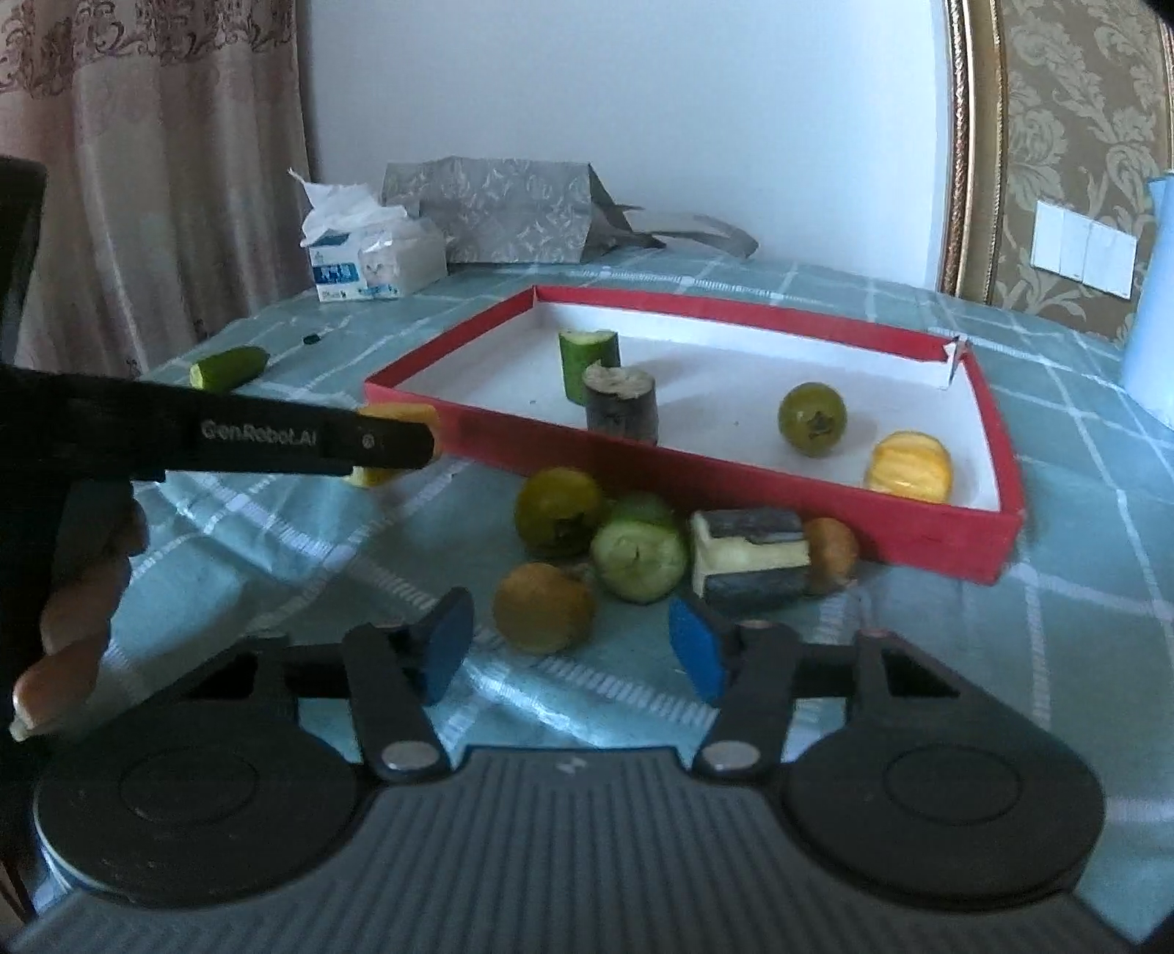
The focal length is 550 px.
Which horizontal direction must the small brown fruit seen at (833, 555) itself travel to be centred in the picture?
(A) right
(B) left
B
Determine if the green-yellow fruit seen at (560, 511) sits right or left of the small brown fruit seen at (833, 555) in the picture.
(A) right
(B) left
B
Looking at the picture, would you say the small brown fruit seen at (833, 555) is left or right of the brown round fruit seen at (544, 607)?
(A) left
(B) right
B
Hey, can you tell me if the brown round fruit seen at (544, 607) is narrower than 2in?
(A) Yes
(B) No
A
